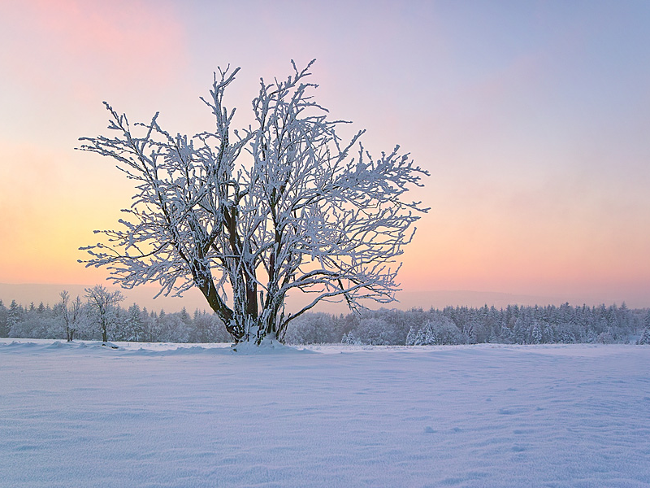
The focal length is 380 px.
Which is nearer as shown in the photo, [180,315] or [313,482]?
[313,482]

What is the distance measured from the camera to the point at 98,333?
4494 centimetres

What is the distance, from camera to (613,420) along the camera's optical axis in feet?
9.87

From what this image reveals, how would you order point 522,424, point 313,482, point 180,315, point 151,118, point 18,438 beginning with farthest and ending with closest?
point 180,315, point 151,118, point 522,424, point 18,438, point 313,482

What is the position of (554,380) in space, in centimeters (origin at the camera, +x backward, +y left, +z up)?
(-481, -292, -173)

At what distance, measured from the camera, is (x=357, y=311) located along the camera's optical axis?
9460 mm

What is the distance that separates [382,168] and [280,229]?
2.72 meters

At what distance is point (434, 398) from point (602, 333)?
93.3 meters

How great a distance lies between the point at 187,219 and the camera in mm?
8797

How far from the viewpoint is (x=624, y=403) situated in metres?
3.63

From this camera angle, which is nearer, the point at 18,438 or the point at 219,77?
the point at 18,438

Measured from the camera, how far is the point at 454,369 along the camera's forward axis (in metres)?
5.69

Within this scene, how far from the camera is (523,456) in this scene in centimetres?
217

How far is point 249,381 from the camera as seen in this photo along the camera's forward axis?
437 centimetres

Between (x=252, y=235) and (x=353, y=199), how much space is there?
2.59 metres

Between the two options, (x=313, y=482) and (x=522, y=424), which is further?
(x=522, y=424)

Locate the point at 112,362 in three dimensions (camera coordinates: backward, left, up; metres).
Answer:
(-5.85, 3.32, -1.84)

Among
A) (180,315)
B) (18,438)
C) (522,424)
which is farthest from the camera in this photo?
(180,315)

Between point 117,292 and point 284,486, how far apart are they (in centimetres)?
3096

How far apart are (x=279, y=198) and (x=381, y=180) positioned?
245 cm

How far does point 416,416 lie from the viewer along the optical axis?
2.96 metres

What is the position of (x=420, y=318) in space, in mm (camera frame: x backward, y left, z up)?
(-77211, -19540, -15202)

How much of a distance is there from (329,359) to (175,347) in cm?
474
